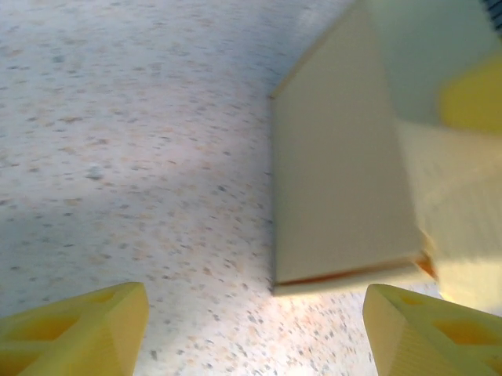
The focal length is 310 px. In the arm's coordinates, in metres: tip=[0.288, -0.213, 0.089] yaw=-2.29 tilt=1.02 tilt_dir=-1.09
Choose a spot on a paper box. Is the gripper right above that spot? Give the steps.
Paper box: pixel (337, 196)
Going straight down, the gripper lands at: (177, 312)
Offset right in the image: about 0.054 m
Offset up in the image: about 0.052 m
Image right, in the arm's axes = (cos(yaw), sin(yaw)) = (cos(-2.29), sin(-2.29)) = (-0.659, -0.752)
Image up, in the arm's axes = (-sin(yaw), cos(yaw)) = (0.752, -0.659)
Move = offset right * image right + offset up * image up = 0.054 * (-0.659, -0.752) + 0.052 * (0.752, -0.659) = (0.004, -0.075) m
Target = tip + move = (0.288, -0.213) + (0.004, -0.075) = (0.292, -0.288) m
Distance to move = sqrt(0.004^2 + (-0.075)^2) = 0.075 m
Lined up (within 0.02 m)? 0.075 >= 0.02, so no
